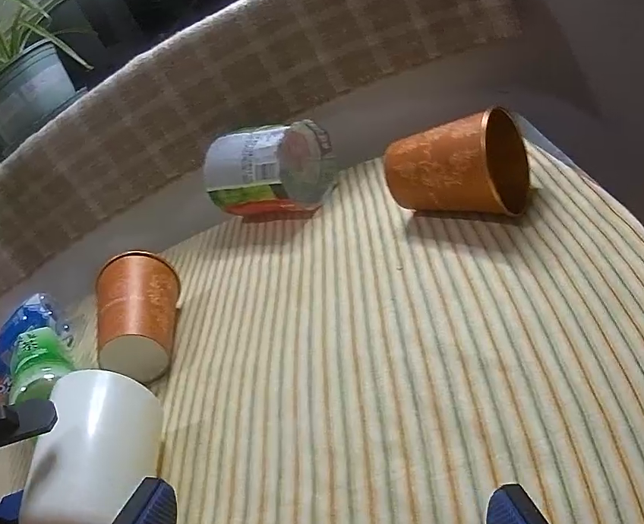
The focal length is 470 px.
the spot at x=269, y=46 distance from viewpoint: 41.3 centimeters
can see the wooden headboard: no
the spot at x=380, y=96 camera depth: 45.1 centimeters
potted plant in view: yes
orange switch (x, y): orange switch not found
